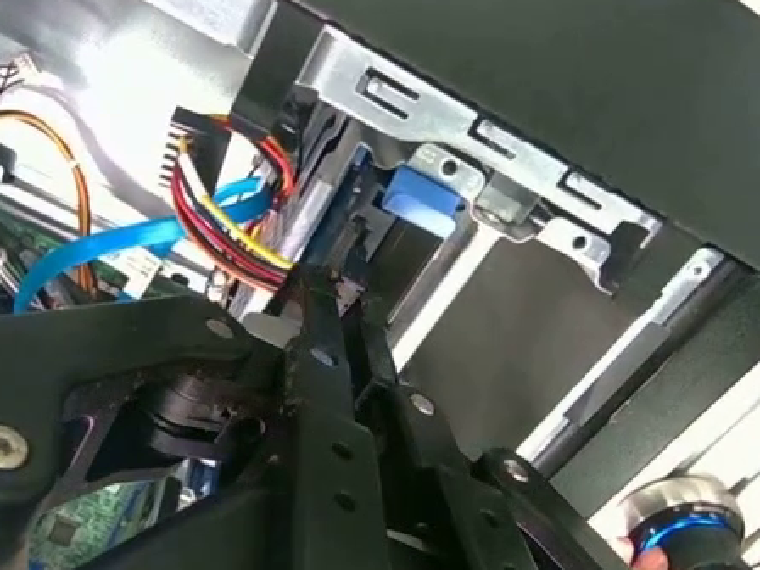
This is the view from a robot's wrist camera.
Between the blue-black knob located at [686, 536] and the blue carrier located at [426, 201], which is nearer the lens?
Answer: the blue carrier
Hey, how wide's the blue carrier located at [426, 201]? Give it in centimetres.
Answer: 1.1 centimetres
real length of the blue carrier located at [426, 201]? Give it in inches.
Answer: 0.6 inches
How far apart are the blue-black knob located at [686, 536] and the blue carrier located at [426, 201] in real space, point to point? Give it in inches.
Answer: 12.9 inches
